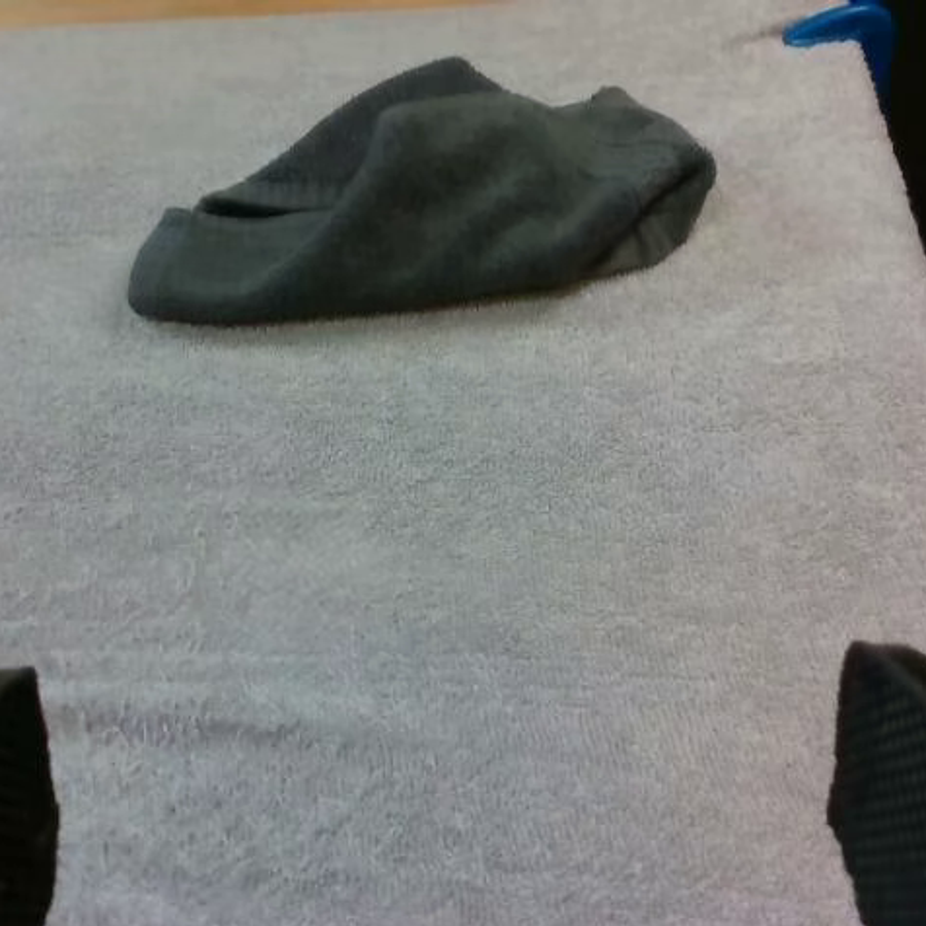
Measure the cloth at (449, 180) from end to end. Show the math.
Real span ~ 23.1 cm
Edges: (160, 224), (697, 144)
Span in the image = sqrt((697 - 160)**2 + (224 - 144)**2) = 543 px
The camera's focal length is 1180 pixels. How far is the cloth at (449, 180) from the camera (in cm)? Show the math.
Depth = focal length * real span / span in the image = 1180 * 23.1 / 543 = 50.2 cm
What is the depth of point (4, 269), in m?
0.533
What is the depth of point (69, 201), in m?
0.562
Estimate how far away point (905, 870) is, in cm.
9.5
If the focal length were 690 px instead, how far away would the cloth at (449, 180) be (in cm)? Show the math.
Depth = focal length * real span / span in the image = 690 * 23.1 / 543 = 29.4 cm
